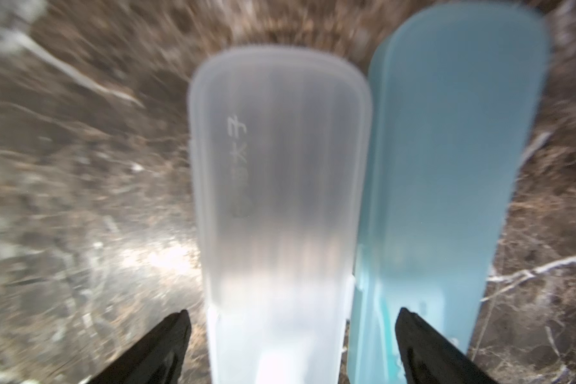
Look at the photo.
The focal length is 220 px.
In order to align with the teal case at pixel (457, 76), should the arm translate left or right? Should be right.
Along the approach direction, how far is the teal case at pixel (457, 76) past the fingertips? I'd say 2.1 inches.
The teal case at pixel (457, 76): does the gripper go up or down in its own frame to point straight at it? Go up.
